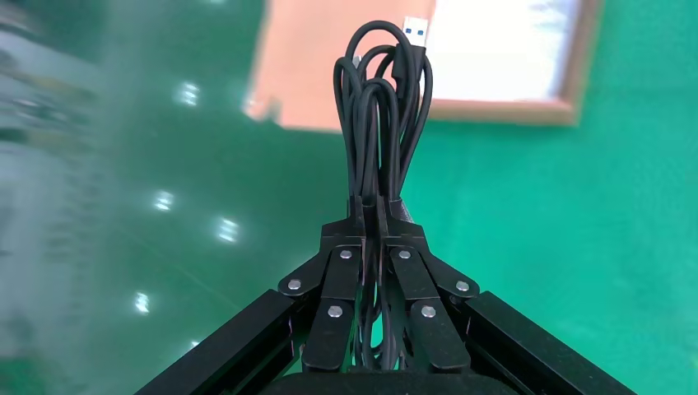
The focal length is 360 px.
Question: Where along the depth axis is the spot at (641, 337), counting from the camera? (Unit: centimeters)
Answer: 29.5 cm

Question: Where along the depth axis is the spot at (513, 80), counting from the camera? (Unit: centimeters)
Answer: 36.4 cm

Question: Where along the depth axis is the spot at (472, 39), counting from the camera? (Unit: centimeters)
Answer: 39.1 cm

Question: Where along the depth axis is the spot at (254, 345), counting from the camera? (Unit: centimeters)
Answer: 8.7 cm

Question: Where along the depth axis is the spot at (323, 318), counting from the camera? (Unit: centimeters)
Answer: 9.2 cm

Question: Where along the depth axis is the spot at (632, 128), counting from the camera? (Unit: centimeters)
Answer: 30.8 cm

